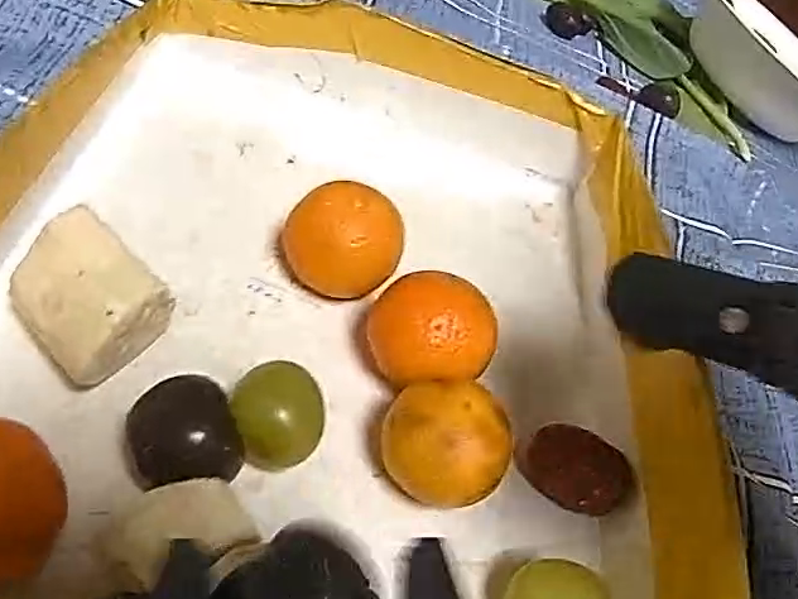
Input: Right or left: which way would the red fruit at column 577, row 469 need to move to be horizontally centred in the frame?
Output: left
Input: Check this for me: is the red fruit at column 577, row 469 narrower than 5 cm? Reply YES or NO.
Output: YES
